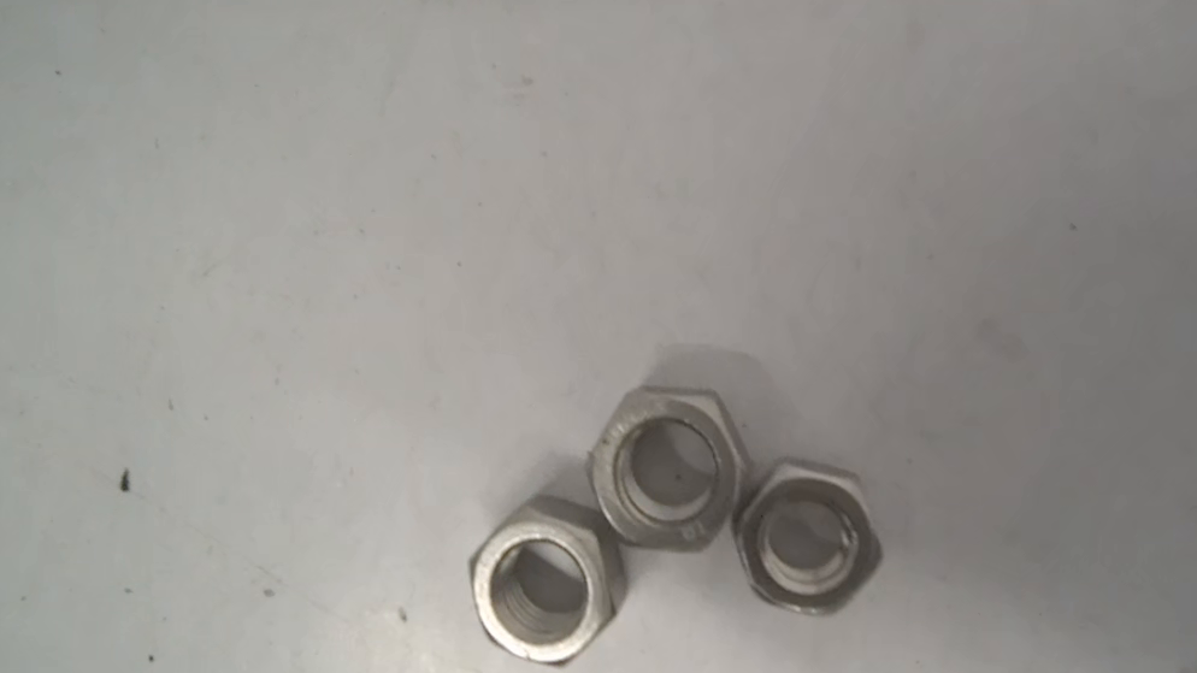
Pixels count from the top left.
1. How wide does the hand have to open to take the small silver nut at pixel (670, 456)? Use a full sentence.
The estimated width of the small silver nut at pixel (670, 456) is 25 mm.
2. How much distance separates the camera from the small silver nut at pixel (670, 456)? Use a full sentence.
From the viewpoint of this photo, the small silver nut at pixel (670, 456) is 138 mm away.
